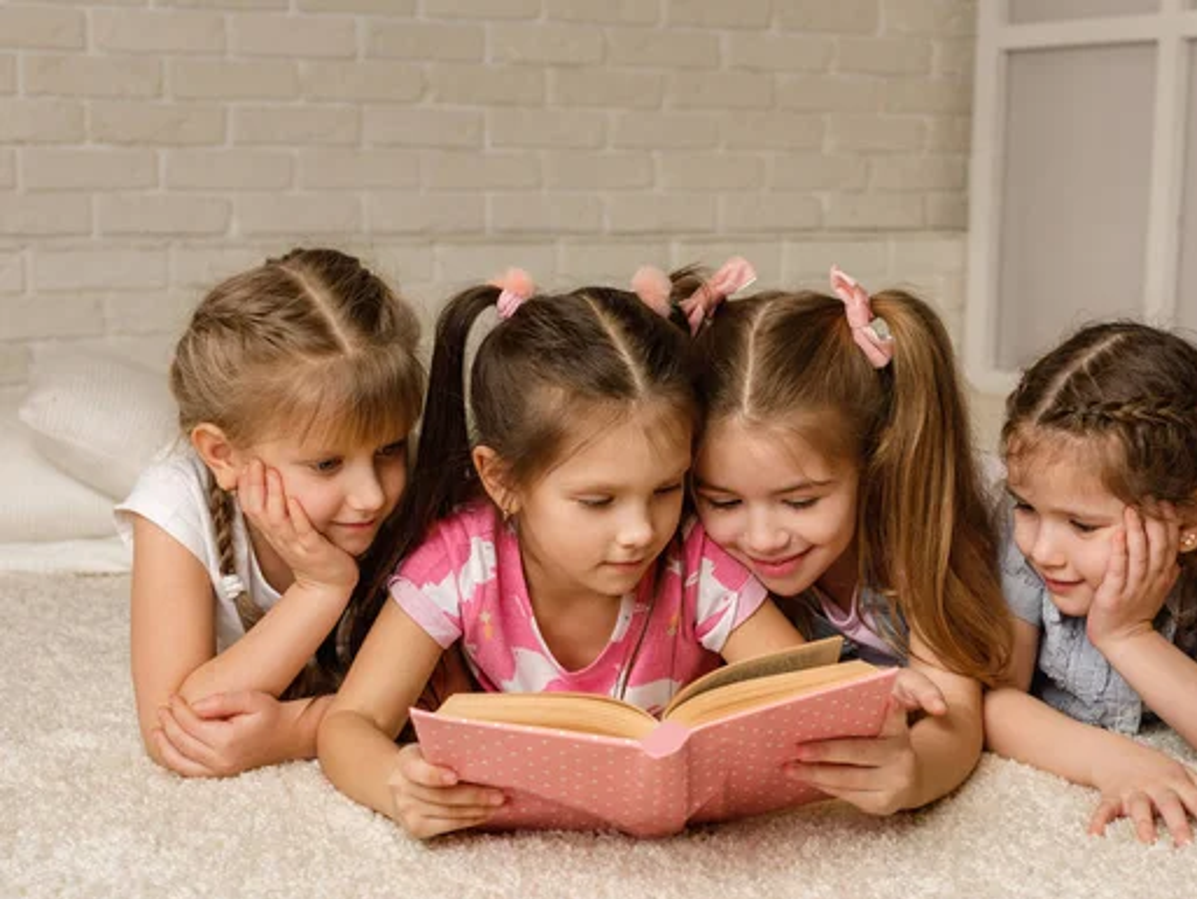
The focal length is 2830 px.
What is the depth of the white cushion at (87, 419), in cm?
405.6
